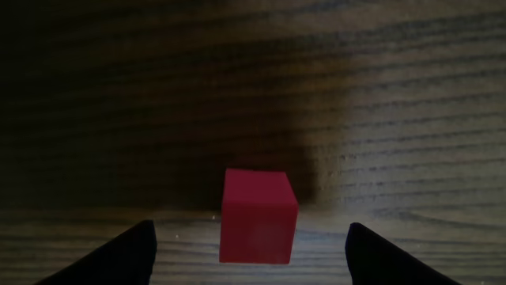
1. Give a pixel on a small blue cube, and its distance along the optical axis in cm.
I can't find the small blue cube in this picture.
